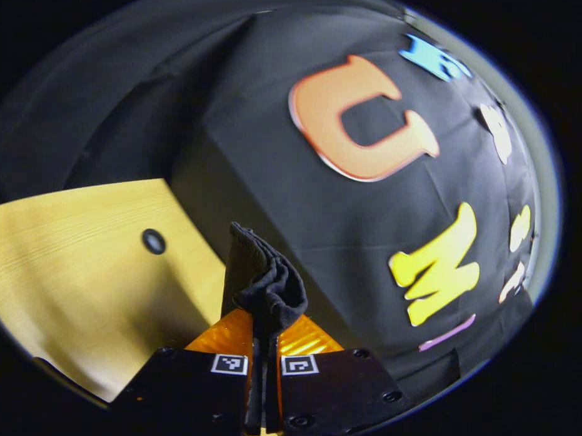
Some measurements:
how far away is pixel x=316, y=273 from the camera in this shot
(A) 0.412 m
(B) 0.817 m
(A)
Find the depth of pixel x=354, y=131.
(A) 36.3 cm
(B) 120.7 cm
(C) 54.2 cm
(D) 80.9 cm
(A)
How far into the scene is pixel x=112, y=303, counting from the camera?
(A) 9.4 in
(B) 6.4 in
(B)
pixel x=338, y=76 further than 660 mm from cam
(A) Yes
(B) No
(B)
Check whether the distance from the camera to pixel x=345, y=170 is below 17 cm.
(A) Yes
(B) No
(B)
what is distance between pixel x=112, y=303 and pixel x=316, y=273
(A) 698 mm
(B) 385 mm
(B)
